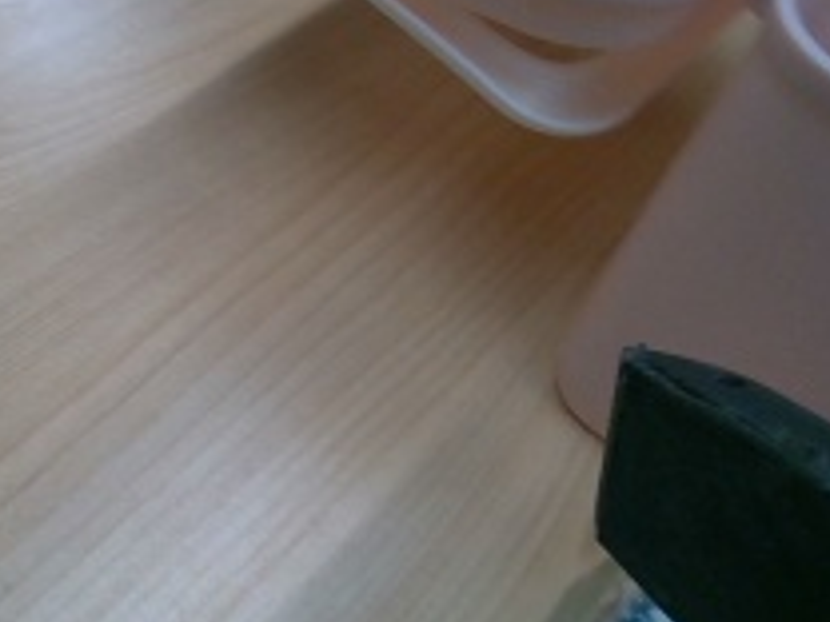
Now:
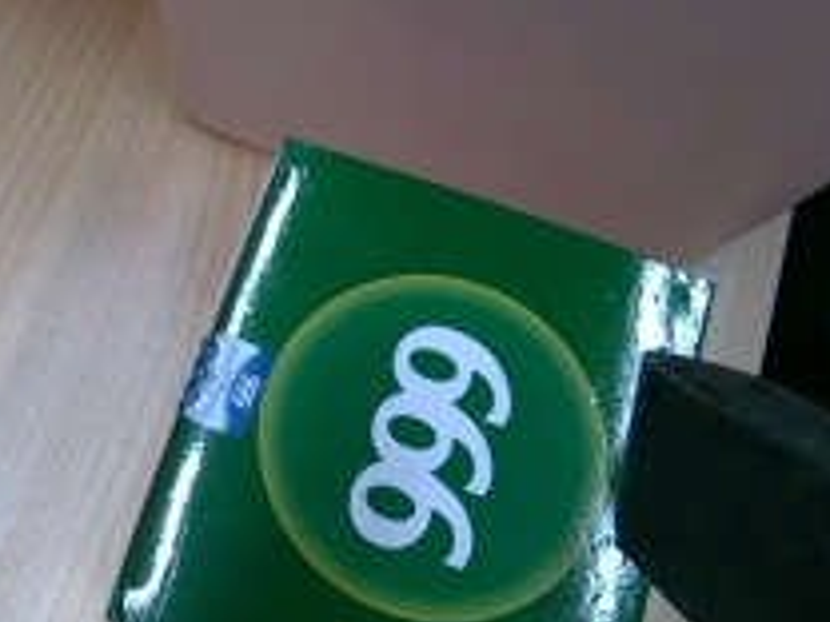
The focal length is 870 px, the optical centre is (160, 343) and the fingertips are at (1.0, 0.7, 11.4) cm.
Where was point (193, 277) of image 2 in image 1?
[530, 541]
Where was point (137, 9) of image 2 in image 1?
[534, 297]
